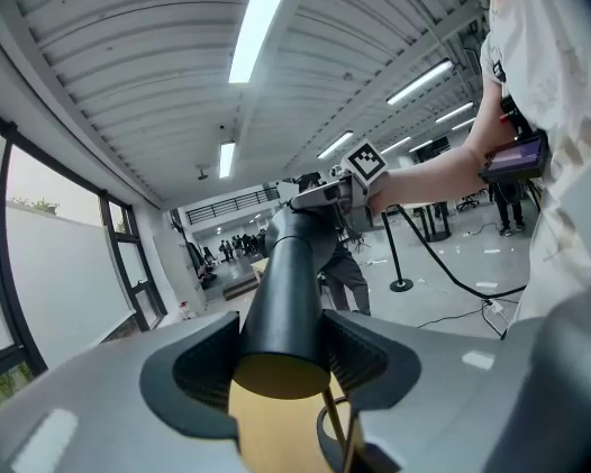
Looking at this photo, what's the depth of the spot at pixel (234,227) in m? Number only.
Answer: 4.3
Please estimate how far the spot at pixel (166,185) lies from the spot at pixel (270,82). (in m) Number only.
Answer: 3.0
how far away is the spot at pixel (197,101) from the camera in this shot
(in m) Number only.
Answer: 1.4
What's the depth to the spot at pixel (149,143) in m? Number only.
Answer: 1.6
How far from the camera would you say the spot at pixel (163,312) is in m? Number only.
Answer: 2.5
